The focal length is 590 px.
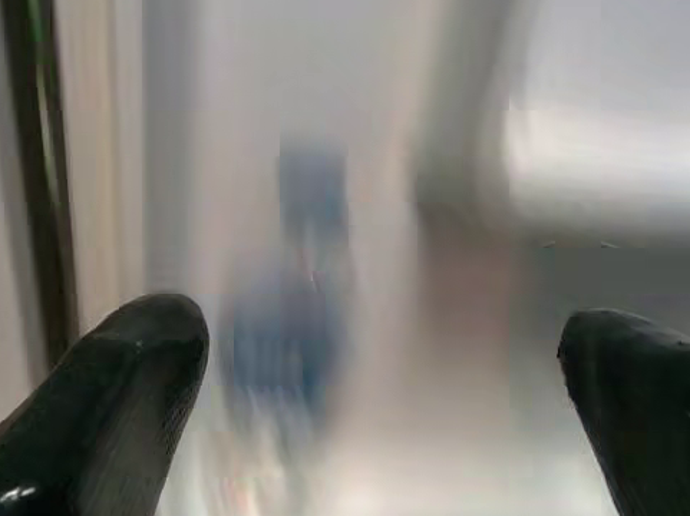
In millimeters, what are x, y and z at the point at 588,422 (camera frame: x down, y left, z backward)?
(26, -39, -94)

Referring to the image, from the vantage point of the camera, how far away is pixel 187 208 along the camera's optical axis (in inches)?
9.95

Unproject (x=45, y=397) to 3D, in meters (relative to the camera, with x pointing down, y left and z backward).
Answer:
(0.016, 0.034, -0.065)

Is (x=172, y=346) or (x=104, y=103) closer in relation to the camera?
(x=172, y=346)

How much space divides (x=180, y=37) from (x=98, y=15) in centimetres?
3.3

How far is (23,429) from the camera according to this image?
0.060m

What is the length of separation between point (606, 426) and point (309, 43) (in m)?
0.209

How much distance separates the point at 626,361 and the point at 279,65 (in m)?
0.207

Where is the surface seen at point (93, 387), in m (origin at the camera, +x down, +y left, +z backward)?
(0.015, 0.029, -0.065)

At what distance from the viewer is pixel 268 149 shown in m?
0.267

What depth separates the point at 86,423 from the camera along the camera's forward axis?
0.201ft

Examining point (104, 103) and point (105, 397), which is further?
point (104, 103)

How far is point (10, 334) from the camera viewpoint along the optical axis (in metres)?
0.305

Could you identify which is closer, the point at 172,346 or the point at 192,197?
the point at 172,346

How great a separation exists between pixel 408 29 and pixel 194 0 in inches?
3.64

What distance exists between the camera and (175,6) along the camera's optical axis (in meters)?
0.215

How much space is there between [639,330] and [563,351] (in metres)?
0.017

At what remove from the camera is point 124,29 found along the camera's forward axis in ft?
0.724

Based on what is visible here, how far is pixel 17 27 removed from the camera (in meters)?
0.233

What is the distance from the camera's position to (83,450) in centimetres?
5.9

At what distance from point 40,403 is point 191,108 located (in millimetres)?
190
